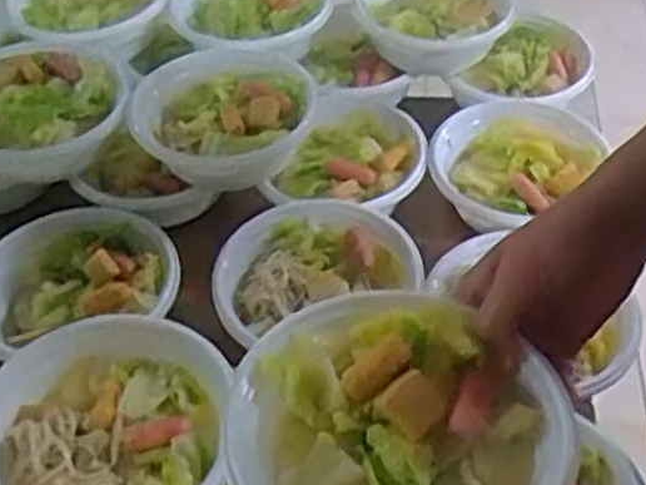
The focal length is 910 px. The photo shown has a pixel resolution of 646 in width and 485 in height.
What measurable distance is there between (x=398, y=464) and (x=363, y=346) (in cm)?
7.7

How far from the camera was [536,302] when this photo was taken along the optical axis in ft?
1.562

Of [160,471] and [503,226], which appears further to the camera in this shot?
[503,226]

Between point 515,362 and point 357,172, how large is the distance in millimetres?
384

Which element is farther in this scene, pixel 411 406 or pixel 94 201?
pixel 94 201

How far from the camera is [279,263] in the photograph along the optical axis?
0.752 metres

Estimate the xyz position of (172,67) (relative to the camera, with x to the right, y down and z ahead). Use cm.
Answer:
(-13.4, -15.6, 81.2)

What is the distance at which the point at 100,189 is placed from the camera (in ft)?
2.667

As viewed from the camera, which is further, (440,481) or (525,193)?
(525,193)

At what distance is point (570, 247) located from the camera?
1.554 ft

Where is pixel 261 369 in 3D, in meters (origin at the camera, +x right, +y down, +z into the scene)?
(-0.031, 0.063, 0.463)

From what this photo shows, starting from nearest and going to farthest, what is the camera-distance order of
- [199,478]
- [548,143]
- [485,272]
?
[485,272] → [199,478] → [548,143]

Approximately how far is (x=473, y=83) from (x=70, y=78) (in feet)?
1.326

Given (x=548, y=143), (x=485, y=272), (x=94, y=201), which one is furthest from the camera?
(x=548, y=143)

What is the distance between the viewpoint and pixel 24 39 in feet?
2.649

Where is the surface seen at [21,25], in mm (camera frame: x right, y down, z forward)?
(-272, -196, 834)

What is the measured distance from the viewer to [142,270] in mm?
741

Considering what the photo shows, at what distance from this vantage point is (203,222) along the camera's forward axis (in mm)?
866

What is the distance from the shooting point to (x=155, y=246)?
753mm

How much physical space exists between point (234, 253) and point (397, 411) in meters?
0.334

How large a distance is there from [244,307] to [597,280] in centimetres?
32.0

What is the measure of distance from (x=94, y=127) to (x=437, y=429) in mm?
458

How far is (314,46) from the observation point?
0.930 m
